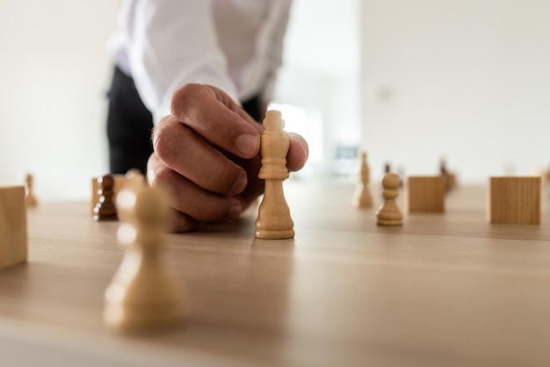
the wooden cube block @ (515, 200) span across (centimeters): 4
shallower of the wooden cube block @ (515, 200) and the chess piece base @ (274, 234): chess piece base
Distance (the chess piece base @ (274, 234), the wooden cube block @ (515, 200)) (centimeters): 22
